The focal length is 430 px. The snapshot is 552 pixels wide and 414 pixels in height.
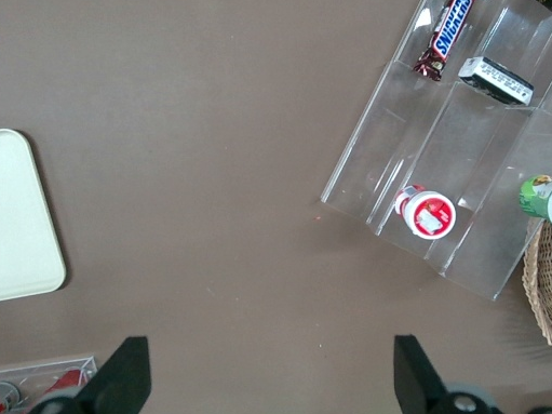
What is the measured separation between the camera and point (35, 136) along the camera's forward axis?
0.628m

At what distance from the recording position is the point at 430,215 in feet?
1.369

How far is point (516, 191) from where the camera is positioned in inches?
19.11

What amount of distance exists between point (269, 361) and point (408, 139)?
1.316ft

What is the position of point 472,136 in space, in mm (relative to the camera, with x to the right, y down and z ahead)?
(278, -100, 590)

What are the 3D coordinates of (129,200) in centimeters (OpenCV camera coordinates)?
(-21.4, -1.0, 64.2)

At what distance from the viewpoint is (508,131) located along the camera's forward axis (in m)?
0.570

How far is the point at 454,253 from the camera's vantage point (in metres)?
0.521

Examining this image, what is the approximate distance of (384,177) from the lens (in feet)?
2.006

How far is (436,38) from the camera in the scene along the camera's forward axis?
20.08 inches

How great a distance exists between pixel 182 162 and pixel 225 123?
0.085 metres

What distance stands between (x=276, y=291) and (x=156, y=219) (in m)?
0.208

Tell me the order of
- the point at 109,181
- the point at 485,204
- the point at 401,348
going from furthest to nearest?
the point at 109,181 → the point at 485,204 → the point at 401,348

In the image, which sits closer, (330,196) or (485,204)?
(485,204)

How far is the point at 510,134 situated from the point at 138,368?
1.903ft

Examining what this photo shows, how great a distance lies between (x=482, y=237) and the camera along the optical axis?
510mm

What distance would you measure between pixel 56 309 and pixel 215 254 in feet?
0.847

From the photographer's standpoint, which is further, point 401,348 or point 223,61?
point 223,61

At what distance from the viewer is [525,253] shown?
1.879ft

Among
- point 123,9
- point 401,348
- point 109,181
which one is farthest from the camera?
point 109,181

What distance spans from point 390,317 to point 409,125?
29.2 centimetres

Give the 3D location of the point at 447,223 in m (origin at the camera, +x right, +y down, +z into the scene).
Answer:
(0.169, 0.016, 0.413)

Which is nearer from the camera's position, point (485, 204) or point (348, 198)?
point (485, 204)
